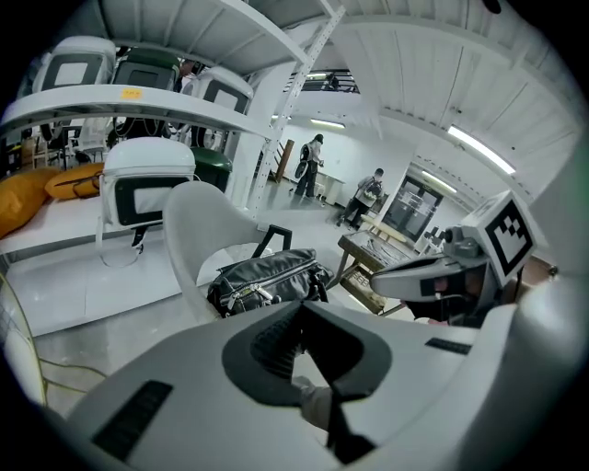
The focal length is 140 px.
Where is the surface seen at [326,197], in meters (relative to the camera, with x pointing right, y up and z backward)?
(0.873, 1.076, -3.899)

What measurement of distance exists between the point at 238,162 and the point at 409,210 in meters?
5.405

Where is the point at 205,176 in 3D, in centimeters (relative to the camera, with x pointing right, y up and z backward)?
(-46.3, 29.9, -60.9)

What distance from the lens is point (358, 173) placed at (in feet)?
11.986

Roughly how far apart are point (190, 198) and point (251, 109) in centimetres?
87.4

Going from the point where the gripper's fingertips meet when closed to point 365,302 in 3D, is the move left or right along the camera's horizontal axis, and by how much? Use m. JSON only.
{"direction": "right", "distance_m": 0.477}

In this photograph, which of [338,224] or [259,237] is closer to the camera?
[259,237]

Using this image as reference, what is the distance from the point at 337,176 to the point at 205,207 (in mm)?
4180

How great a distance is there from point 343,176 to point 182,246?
4320 mm

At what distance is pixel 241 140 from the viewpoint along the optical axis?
2.770 ft

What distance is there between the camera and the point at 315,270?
0.307 m

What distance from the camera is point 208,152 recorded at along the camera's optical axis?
58.9 centimetres

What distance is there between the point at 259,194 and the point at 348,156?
4.044m

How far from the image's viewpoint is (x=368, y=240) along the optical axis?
898 mm

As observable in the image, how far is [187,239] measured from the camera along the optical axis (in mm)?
319

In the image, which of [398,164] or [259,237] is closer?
[259,237]

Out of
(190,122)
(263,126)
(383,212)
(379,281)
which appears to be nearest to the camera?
(379,281)

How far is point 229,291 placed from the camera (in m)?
0.214

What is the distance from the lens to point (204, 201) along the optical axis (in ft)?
1.273

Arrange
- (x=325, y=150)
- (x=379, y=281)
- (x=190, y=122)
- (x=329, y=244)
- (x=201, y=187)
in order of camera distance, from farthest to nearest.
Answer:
(x=325, y=150), (x=329, y=244), (x=190, y=122), (x=201, y=187), (x=379, y=281)

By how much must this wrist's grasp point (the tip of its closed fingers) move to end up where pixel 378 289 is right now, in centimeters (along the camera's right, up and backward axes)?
(8.5, -0.8, -2.7)

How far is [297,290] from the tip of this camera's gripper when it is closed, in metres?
0.158

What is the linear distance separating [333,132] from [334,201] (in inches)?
87.63

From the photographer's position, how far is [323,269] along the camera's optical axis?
1.038ft

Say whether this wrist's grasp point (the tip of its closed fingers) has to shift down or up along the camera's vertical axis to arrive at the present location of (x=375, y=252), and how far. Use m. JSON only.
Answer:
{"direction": "down", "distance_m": 0.057}

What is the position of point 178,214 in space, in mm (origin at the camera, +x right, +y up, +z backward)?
(-287, 48, -277)

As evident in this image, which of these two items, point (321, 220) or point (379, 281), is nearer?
point (379, 281)
